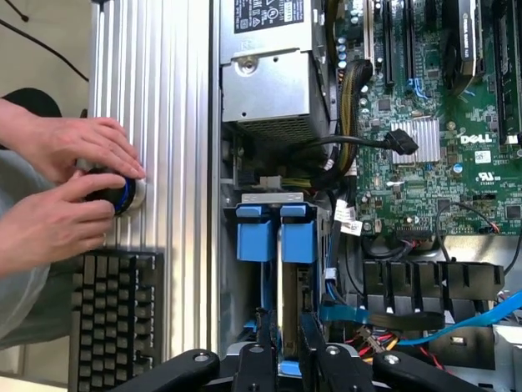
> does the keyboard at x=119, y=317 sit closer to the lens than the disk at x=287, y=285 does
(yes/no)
No
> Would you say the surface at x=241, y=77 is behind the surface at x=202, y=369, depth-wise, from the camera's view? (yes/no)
Yes
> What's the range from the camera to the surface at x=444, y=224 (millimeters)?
It's 322 millimeters away.
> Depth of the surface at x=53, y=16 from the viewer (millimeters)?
1614 millimeters from the camera.
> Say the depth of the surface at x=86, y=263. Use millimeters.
Roughly 421 millimeters from the viewpoint.
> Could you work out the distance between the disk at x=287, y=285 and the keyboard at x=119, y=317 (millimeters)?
approx 274 millimeters
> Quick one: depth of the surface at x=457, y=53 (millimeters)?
I'd say 275 millimeters.
